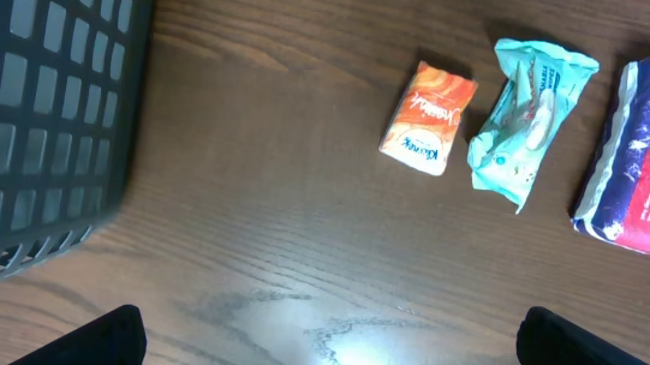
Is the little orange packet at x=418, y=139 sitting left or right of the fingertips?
right
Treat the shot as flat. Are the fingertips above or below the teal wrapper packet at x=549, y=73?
below
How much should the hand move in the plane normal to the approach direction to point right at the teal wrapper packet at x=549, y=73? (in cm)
15.4 cm to the right, then 2.6 cm up
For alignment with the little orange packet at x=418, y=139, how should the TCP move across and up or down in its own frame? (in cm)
6.5 cm to the right, then 2.0 cm down
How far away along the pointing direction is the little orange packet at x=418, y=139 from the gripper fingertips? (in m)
0.202 m
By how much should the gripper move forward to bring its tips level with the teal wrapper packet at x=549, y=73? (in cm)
20.8 cm
